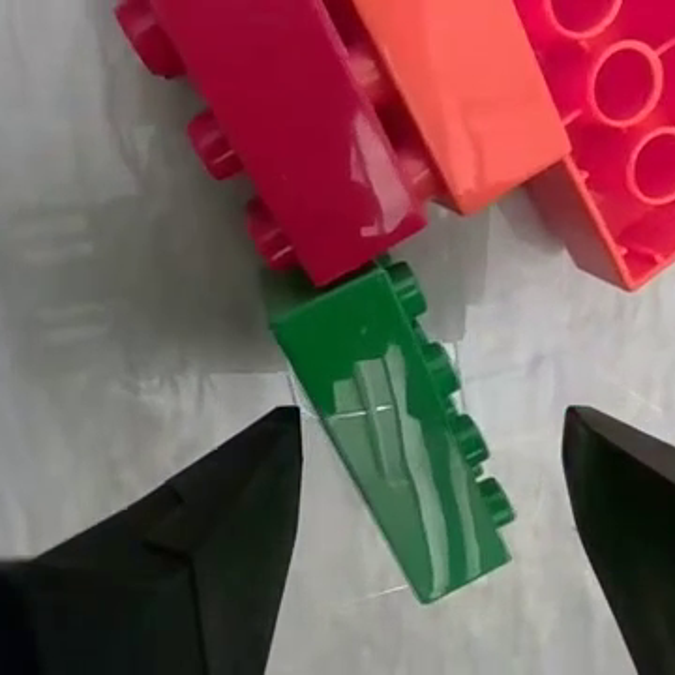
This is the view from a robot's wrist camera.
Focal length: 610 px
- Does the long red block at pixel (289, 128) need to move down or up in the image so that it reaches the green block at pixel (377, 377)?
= down
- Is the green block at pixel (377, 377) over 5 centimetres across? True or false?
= false
